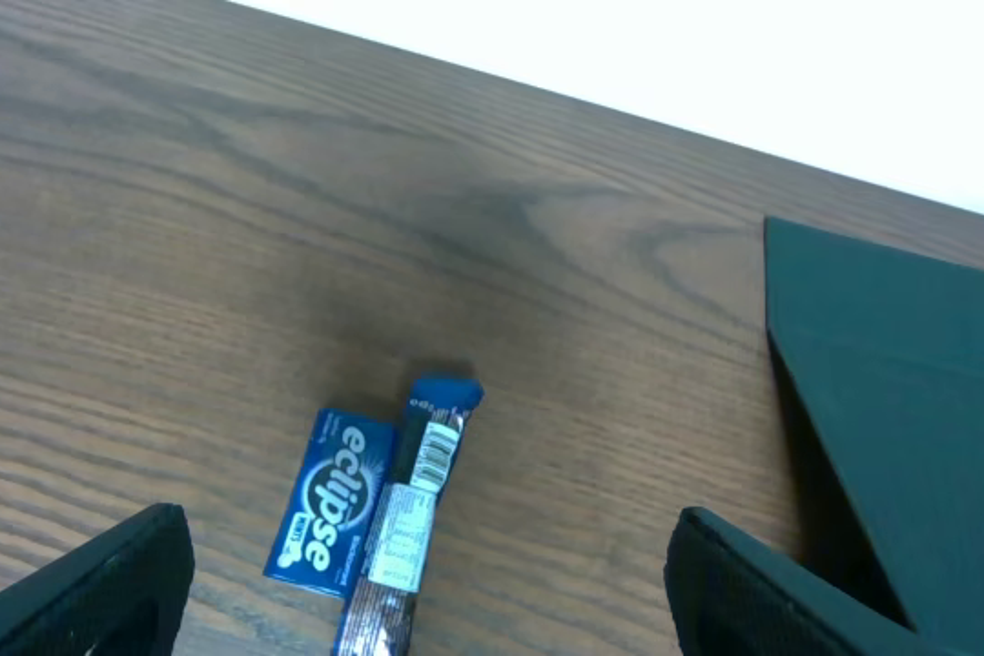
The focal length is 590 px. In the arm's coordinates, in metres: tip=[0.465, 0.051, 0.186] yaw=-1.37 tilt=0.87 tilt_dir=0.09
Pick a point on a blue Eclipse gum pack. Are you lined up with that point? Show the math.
Blue Eclipse gum pack: at (317, 549)
Going straight down, the gripper lands at: (368, 567)
Gap right in the picture ≈ -0.022 m
Gap up in the picture ≈ 0.007 m
Picture right, in the arm's axes = (cos(yaw), sin(yaw)) = (cos(-1.37), sin(-1.37)) = (0.199, -0.980)
Picture up, in the arm's axes = (-sin(yaw), cos(yaw)) = (0.980, 0.199)
Move = gap right × picture right + gap up × picture up = -0.022 × (0.199, -0.980) + 0.007 × (0.980, 0.199) = (0.002, 0.023) m
Goal = tip + move = (0.465, 0.051) + (0.002, 0.023) = (0.467, 0.074) m
Length of the move = √(0.002² + 0.023²) = 0.023 m
Lined up (within 0.02 m)? 0.023 ≥ 0.02, so no
